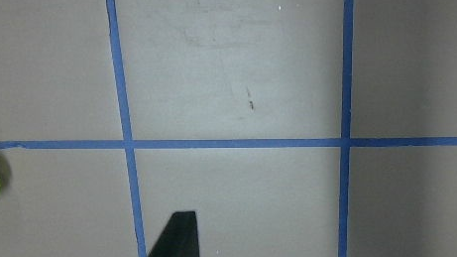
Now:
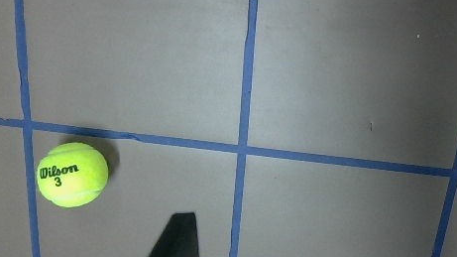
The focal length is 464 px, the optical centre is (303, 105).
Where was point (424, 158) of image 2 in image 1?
[311, 130]
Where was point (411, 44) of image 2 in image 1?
[275, 16]
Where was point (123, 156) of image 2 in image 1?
[13, 165]
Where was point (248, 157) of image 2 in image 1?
[136, 151]
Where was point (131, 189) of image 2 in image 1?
[27, 197]
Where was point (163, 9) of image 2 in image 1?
[22, 12]
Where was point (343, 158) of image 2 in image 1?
[230, 140]
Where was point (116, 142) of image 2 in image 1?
[4, 152]
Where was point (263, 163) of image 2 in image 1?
[152, 155]
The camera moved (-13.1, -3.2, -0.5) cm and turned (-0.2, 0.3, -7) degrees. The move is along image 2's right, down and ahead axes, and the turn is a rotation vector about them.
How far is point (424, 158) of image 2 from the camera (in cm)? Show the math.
Match in image 1: (311, 130)
Lens distortion: small
Without the rotation = (311, 130) rotated by (0.2, -0.3, 7) degrees = (306, 129)
Parallax in x = 306 - 424 = -118 px
Pixels from centre = 306 - 303 = 3 px
Depth = (focal length * move right - pixels from centre * move ahead) / parallax = (464 * (-13.1) - 3 * (-0.5)) / (-118) = (-6078.4 - (-1.5)) / (-118) = -6076.9 / (-118) = 51.5 cm
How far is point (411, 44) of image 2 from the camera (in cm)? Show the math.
Match in image 1: (275, 16)
Lens distortion: small
Without the rotation = (275, 16) rotated by (0.2, -0.3, 7) degrees = (284, 11)
Parallax in x = 284 - 411 = -127 px
Pixels from centre = 284 - 303 = -19 px
Depth = (focal length * move right - pixels from centre * move ahead) / parallax = (464 * (-13.1) - (-19) * (-0.5)) / (-127) = (-6078.4 - 9.5) / (-127) = -6087.9 / (-127) = 47.9 cm
